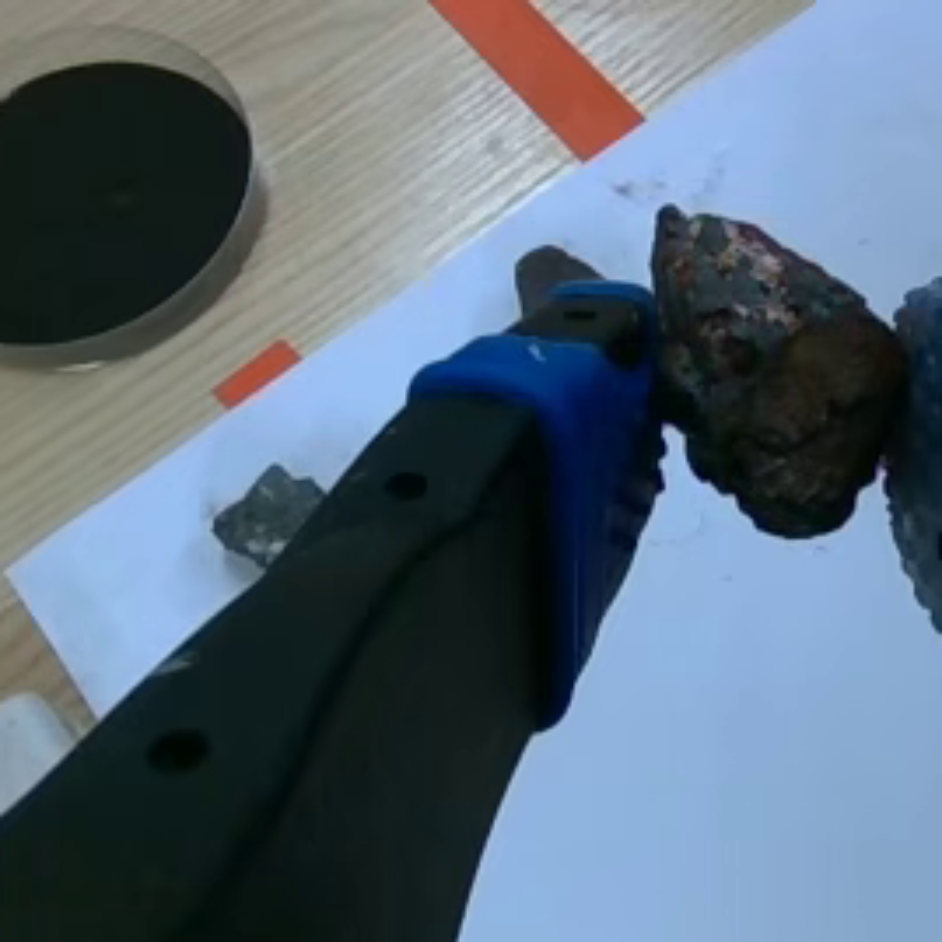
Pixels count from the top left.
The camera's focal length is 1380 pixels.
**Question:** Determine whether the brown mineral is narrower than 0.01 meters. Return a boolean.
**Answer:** false

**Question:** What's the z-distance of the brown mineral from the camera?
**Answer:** 0.129 meters

